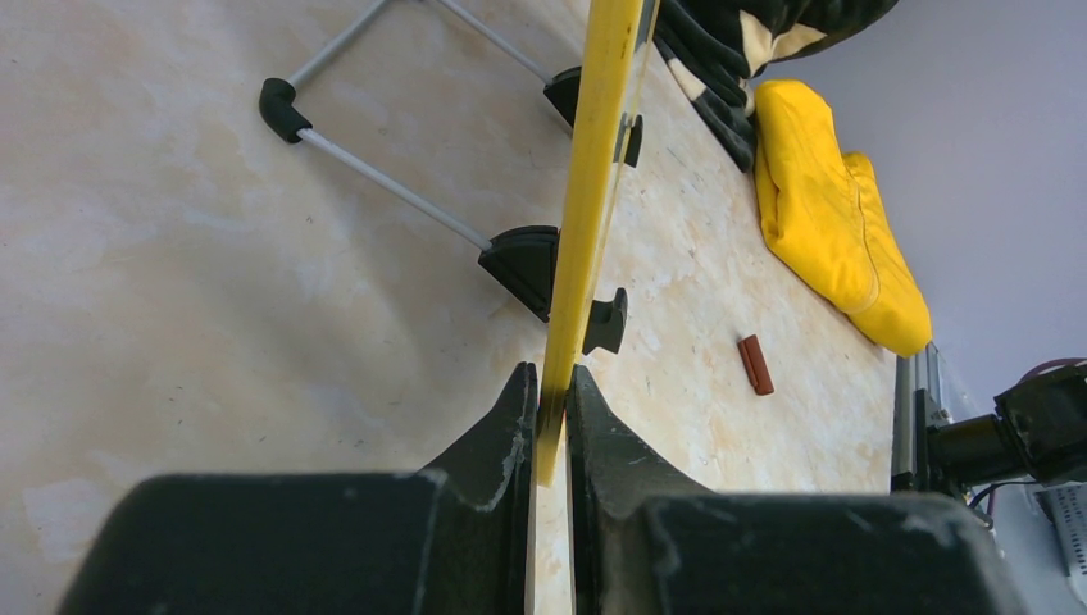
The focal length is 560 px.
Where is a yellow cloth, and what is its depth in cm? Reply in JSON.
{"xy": [828, 236], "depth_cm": 52.6}
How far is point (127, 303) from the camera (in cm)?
14.7
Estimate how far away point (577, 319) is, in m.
0.11
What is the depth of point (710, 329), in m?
0.36
